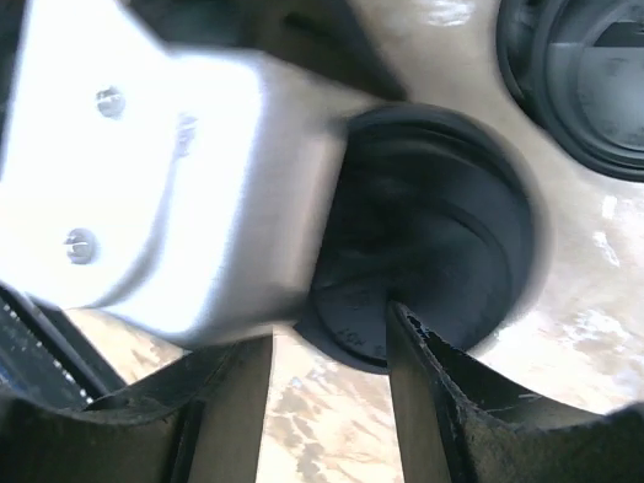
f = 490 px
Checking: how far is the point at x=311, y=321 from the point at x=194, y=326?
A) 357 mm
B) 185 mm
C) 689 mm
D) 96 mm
D) 96 mm
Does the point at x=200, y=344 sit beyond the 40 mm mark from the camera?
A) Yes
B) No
A) Yes
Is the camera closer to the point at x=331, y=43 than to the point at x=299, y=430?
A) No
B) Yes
B) Yes
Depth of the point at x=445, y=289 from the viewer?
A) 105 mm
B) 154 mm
B) 154 mm
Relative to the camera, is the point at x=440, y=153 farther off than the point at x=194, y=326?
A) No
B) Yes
B) Yes
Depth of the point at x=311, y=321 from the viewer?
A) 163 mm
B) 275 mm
A) 163 mm
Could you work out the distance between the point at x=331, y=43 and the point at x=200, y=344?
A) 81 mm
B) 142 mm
B) 142 mm
